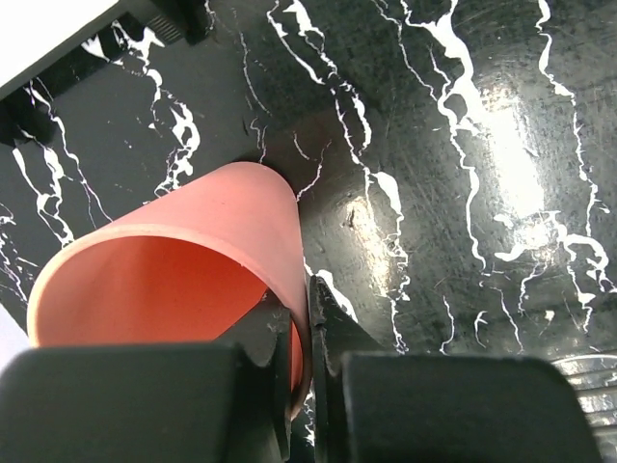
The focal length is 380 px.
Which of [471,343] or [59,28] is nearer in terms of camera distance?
[59,28]

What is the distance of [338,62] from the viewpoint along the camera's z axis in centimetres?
19.1

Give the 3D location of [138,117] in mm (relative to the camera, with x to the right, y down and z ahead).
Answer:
(-104, -72, 227)

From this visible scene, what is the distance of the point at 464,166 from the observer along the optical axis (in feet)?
0.65

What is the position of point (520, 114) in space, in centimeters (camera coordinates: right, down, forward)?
(10.3, -5.9, 18.3)

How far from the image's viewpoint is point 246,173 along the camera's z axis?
19.1cm

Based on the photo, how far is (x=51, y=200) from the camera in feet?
0.88

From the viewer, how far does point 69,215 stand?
270mm

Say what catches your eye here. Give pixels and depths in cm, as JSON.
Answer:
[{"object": "salmon-pink cup", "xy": [183, 260], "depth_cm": 17.7}]

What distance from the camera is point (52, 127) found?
0.799 ft

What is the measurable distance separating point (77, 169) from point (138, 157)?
0.05 m

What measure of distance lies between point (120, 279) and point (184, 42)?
5.36 inches

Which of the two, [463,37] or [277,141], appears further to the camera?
[277,141]

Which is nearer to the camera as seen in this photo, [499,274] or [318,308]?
[318,308]

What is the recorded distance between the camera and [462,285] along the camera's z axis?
0.23 meters

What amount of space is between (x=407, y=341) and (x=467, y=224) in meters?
0.09

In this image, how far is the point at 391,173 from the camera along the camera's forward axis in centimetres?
20.8

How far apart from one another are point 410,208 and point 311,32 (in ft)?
0.35
